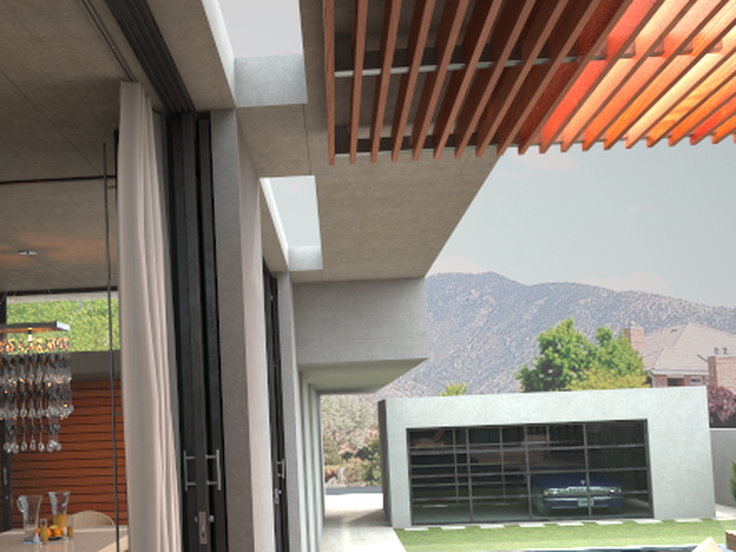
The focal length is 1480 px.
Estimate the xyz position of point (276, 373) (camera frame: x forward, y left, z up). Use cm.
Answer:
(1550, 96, -103)

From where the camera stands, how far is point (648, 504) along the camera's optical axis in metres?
32.6

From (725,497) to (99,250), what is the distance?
1017 inches

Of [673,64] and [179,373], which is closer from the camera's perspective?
[673,64]

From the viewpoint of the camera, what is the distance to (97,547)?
11387mm

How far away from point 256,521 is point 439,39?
277 centimetres

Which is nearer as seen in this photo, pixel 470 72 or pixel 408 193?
pixel 470 72

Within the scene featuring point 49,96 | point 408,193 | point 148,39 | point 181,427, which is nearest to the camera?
point 148,39

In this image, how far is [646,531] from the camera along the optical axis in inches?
1152

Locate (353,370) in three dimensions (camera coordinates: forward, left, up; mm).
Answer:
(20255, 205, -1286)

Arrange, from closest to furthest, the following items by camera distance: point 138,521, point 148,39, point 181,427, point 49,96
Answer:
point 148,39, point 138,521, point 49,96, point 181,427

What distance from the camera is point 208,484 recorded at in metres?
6.99

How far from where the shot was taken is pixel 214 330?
7198 millimetres

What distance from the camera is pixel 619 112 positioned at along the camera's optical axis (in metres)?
7.05

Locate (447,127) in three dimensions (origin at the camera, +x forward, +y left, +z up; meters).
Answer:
(7.15, -0.37, 0.71)

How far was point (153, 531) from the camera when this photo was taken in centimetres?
633

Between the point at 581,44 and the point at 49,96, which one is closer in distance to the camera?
the point at 581,44

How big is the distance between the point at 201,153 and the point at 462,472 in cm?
2591

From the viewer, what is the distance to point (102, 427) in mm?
19761

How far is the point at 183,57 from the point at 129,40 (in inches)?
19.1

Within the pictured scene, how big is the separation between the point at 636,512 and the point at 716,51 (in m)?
27.5

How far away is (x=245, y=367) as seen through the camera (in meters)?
7.17

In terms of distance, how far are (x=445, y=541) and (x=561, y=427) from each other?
5496 millimetres
